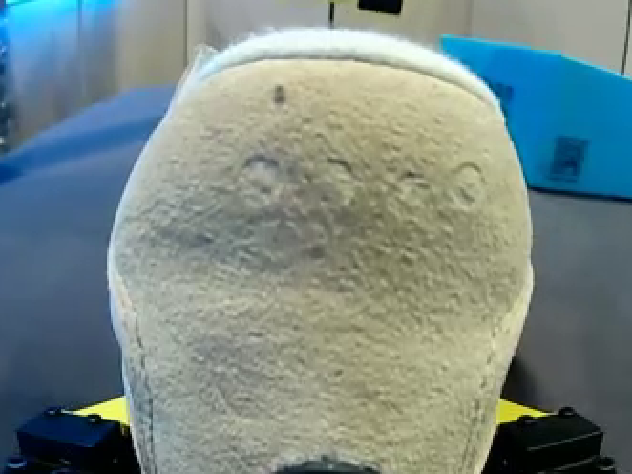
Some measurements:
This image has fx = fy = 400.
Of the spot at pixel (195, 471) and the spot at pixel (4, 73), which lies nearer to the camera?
The spot at pixel (195, 471)
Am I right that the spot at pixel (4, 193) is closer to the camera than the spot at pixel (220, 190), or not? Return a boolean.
False
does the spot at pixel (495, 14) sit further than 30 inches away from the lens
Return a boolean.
True
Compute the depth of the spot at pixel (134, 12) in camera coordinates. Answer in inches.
65.9 inches
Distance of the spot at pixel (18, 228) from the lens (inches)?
9.8 inches
